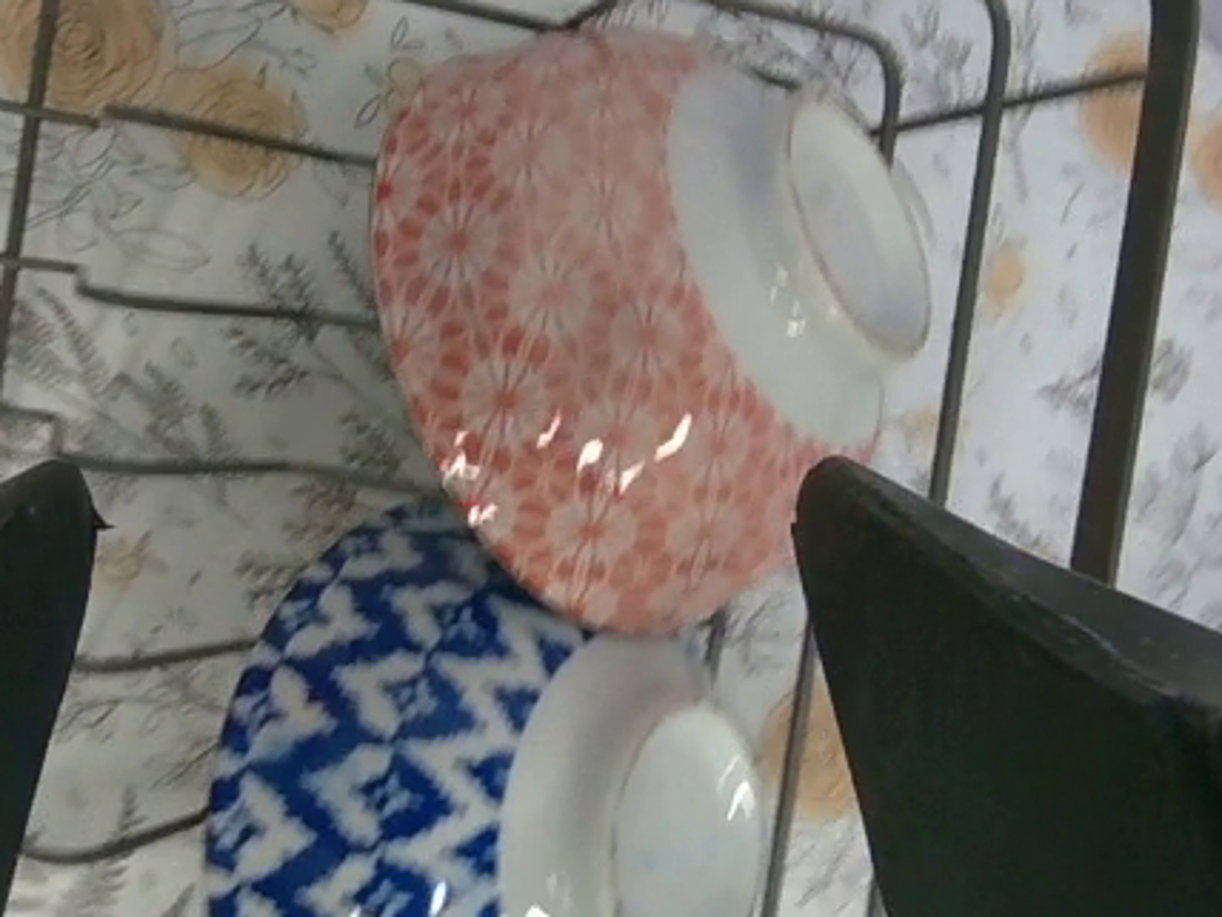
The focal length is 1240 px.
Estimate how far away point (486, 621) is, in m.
0.21
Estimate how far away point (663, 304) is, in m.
0.19
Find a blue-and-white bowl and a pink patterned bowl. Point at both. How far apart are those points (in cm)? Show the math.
Blue-and-white bowl: at (483, 789), depth ≈ 19.3 cm
Pink patterned bowl: at (643, 229), depth ≈ 18.8 cm
Gap in the image plane ≈ 9.0 cm
Depth gap = 19.3 − 18.8 = 0.5 cm
Total distance = √(gap in the image plane² + depth gap²) = √(9.0² + 0.5²) = 9.0 cm
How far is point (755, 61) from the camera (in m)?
0.32
